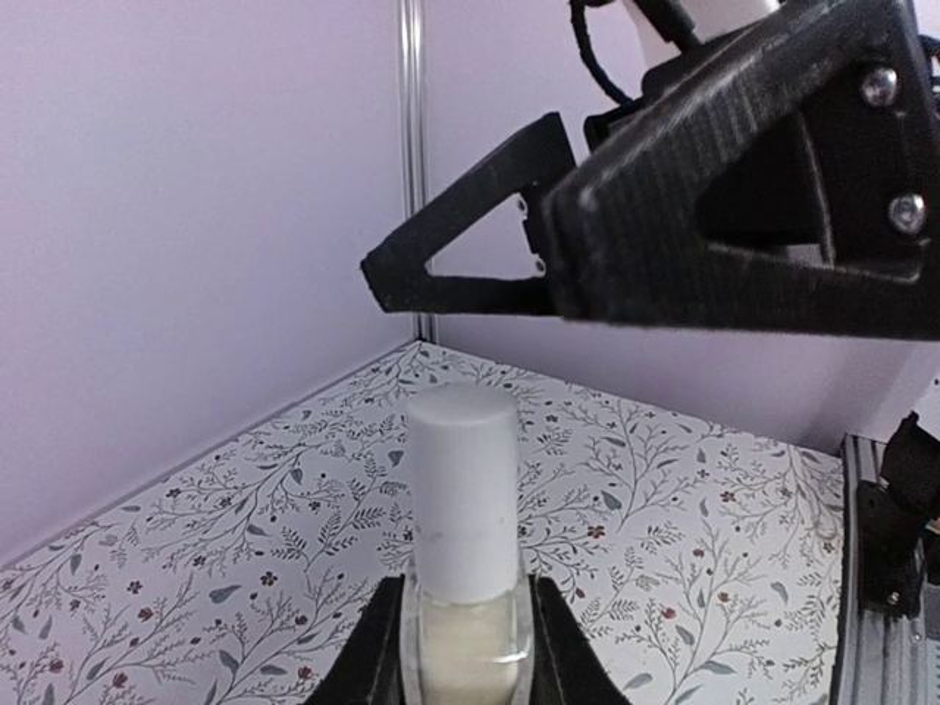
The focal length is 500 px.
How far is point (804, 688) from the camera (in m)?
0.26
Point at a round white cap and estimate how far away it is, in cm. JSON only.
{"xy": [461, 425], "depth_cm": 6.1}
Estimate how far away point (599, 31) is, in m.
0.57
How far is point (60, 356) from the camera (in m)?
0.42
